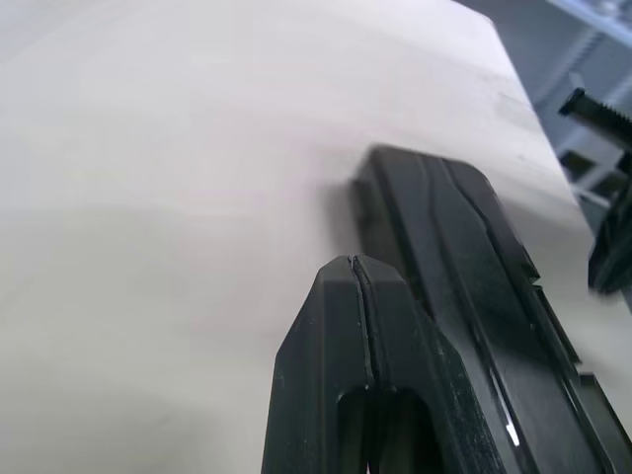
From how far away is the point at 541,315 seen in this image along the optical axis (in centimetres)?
16.0

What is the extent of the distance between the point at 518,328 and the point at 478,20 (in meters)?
0.559

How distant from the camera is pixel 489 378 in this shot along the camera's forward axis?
0.435 feet

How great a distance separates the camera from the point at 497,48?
503mm

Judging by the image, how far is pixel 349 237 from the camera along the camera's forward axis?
7.60 inches

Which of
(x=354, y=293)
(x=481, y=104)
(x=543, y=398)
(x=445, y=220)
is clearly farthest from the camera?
(x=481, y=104)

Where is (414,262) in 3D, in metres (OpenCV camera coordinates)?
(0.038, 0.009, 0.153)

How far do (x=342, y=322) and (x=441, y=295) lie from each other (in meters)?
0.094

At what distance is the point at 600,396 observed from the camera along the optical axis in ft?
0.484

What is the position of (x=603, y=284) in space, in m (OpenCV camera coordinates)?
(0.127, 0.021, 0.171)

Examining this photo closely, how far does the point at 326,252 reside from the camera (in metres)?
0.183

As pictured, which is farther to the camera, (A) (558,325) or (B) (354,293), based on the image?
(A) (558,325)

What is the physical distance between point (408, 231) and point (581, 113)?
14.2 centimetres

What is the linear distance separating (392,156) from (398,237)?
50 millimetres

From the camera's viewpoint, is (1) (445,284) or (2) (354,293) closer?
(2) (354,293)

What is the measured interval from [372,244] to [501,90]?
32.4cm

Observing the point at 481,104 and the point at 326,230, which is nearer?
the point at 326,230

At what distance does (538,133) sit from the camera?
1.224 ft

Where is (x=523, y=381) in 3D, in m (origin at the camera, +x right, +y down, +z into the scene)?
(0.073, 0.051, 0.137)

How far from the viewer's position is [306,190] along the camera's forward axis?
7.99 inches

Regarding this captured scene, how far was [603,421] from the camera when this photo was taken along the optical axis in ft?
0.459

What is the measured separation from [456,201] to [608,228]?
2.65 inches

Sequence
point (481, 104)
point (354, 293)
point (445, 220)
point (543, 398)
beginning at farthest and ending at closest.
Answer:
1. point (481, 104)
2. point (445, 220)
3. point (543, 398)
4. point (354, 293)
